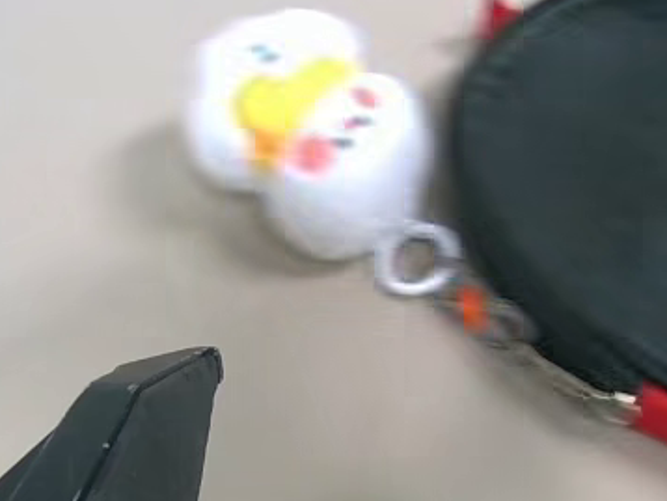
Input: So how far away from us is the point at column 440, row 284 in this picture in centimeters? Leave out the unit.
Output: 18.9
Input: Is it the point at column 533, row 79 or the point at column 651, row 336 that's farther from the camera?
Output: point at column 533, row 79
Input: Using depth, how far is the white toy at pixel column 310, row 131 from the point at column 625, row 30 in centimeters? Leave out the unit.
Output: 12.4
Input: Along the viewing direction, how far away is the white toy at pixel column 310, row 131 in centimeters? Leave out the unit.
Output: 18.2
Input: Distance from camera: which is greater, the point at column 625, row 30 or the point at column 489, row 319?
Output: point at column 625, row 30
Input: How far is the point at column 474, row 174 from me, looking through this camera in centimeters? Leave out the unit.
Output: 19.6
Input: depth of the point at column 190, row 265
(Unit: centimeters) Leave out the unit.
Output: 19.9
